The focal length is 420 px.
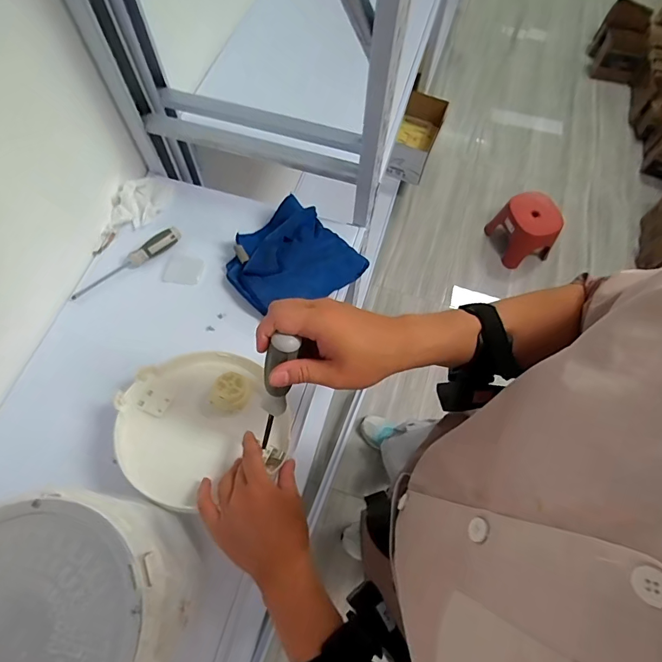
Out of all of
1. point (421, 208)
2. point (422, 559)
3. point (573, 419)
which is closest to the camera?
point (573, 419)

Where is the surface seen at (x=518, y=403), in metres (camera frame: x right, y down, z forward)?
(0.141, 0.055, 0.316)

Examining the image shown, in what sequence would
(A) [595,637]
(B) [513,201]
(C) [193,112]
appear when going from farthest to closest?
(B) [513,201]
(C) [193,112]
(A) [595,637]

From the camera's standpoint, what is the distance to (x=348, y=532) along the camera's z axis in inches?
54.33

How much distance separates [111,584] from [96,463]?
41.7cm

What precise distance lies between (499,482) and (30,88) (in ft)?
2.62

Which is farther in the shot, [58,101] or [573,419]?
[58,101]

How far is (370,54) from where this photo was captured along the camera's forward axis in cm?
47.4

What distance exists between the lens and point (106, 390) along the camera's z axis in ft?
2.22

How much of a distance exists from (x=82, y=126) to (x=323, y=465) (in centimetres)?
125.6

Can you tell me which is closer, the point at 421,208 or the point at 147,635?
the point at 147,635

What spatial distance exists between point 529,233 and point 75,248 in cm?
170.2

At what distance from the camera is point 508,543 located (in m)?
0.25

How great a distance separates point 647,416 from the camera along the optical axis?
223 millimetres

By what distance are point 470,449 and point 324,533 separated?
1.19m

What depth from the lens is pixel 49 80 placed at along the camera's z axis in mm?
612

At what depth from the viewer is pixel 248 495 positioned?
0.43 m

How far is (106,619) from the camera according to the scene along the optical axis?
325mm

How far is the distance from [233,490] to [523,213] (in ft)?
5.81

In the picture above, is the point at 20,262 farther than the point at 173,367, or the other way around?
the point at 20,262

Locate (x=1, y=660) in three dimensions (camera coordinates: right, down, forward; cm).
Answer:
(-24.9, 24.9, 31.7)

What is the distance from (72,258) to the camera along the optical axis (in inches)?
28.51

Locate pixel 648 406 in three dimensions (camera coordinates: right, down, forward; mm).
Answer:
(173, 41, 228)
